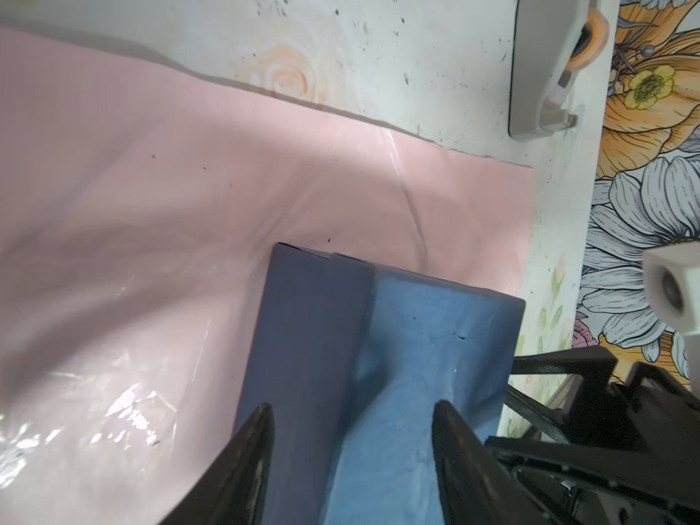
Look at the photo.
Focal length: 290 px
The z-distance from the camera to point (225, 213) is 13.3cm.
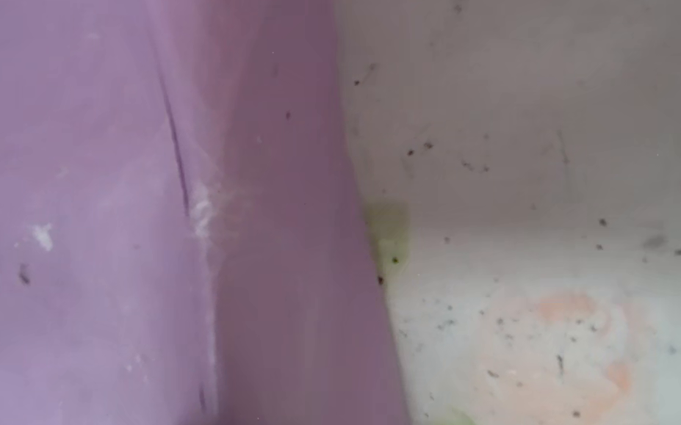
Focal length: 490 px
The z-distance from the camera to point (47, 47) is 8.3cm.
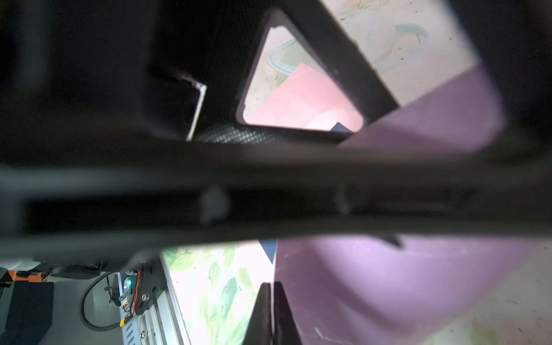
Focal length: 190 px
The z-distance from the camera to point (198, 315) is 27.8cm.
